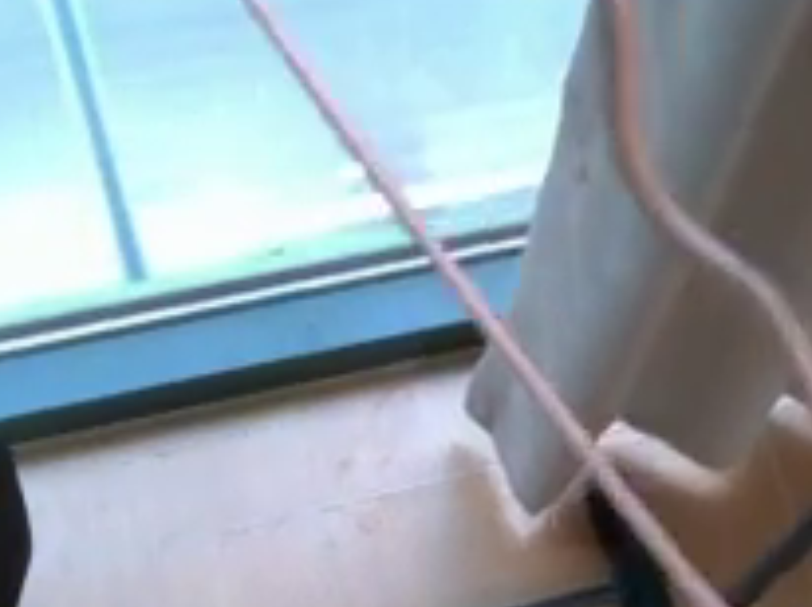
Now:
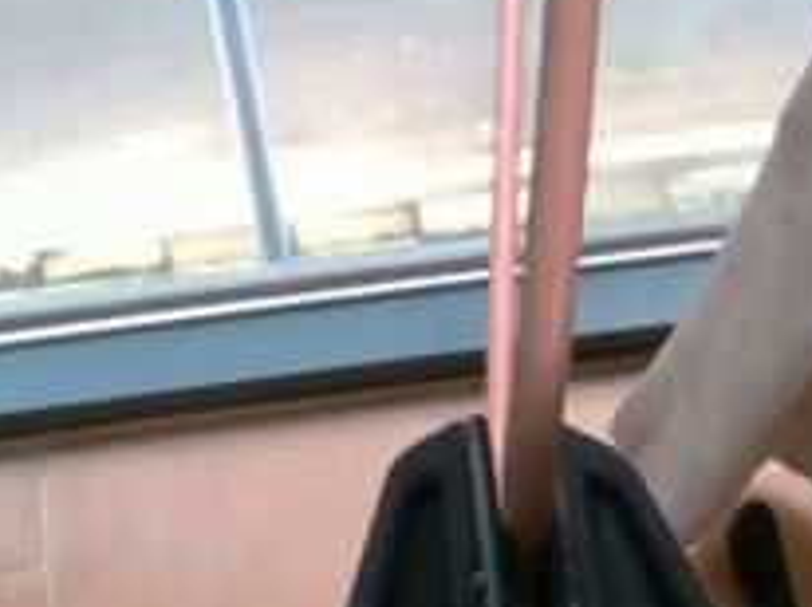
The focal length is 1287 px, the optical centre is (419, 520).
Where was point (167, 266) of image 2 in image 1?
[30, 297]
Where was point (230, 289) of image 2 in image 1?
[90, 311]
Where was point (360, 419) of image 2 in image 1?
[231, 425]
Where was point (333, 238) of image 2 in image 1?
[189, 258]
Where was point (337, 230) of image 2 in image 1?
[192, 250]
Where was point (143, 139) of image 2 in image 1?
out of view
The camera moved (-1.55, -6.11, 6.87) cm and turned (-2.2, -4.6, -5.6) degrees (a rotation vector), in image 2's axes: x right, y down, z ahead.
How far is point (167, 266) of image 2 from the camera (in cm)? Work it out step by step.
Same point in image 1: (30, 297)
Lens distortion: small
Without the rotation = (30, 297) rotated by (2.2, 4.6, 5.6) degrees = (163, 219)
Shift in y = 219 - 266 = -47 px
Pixels from centre = 219 - 520 = -301 px
Depth = (focal length * move down - pixels from centre * move ahead) / shift = (1287 * (-6.11) - (-301) * 6.87) / (-47) = (-7863.57 - (-2067.87)) / (-47) = -5795.7 / (-47) = 123.3 cm
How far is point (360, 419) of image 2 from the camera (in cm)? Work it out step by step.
Same point in image 1: (231, 425)
Lens distortion: small
Without the rotation = (231, 425) rotated by (2.2, 4.6, 5.6) degrees = (347, 363)
Shift in y = 363 - 419 = -56 px
Pixels from centre = 363 - 520 = -157 px
Depth = (focal length * move down - pixels from centre * move ahead) / shift = (1287 * (-6.11) - (-157) * 6.87) / (-56) = (-7863.57 - (-1078.59)) / (-56) = -6784.98 / (-56) = 121.2 cm
